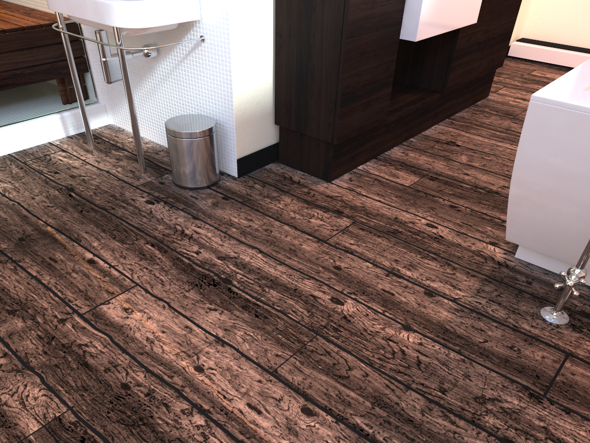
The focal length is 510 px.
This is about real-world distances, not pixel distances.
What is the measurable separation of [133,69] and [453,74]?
5.66ft

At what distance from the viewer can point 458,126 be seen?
3033mm

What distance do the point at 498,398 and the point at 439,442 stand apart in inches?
9.1

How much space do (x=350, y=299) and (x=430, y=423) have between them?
0.49m

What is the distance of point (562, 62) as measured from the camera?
13.7 feet

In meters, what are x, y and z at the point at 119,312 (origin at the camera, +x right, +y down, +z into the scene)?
(-0.55, 0.22, 1.61)

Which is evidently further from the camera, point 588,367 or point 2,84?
point 2,84

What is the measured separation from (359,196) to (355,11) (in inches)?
29.8

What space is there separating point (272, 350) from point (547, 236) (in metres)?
0.98

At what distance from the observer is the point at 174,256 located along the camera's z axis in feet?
6.11

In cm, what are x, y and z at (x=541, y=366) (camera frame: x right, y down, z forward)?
(71, 36, 148)

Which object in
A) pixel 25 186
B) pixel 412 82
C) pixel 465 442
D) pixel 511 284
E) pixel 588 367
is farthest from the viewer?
pixel 412 82

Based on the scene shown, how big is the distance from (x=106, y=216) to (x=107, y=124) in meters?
1.04

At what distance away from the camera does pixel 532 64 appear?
14.1ft

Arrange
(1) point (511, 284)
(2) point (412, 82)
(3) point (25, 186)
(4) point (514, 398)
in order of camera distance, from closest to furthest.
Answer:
1. (4) point (514, 398)
2. (1) point (511, 284)
3. (3) point (25, 186)
4. (2) point (412, 82)

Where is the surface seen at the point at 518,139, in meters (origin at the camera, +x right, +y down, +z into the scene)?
(1.27, -0.58, 2.89)

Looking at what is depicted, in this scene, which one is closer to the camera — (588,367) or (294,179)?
(588,367)

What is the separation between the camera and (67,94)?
106 inches

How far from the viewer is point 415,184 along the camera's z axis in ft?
7.85

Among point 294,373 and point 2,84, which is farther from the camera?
point 2,84

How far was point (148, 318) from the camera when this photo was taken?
159 centimetres

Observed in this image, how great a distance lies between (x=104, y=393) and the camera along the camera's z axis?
136 cm

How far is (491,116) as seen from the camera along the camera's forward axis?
3.20 meters
